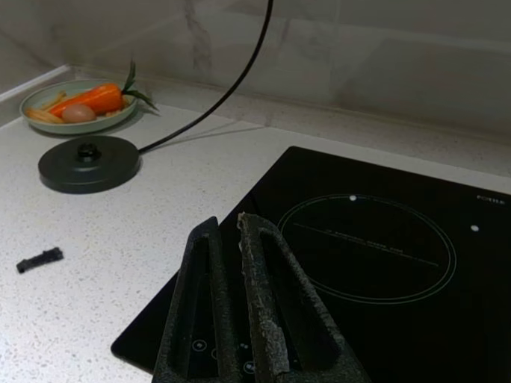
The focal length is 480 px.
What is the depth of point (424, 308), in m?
0.45
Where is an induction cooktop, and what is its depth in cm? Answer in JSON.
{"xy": [404, 240], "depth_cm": 52.7}
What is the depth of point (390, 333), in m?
0.43
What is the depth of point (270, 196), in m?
0.60
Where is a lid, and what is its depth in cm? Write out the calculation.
Position in the image: (89, 163)
Opposite edges: (39, 170), (139, 158)
Apparent size = √((139 - 39)² + (170 - 158)²) = 101 px
True size ≈ 13.8 cm
Depth = focal length × true size / apparent size = 480 × 13.8 / 101 = 65.6 cm
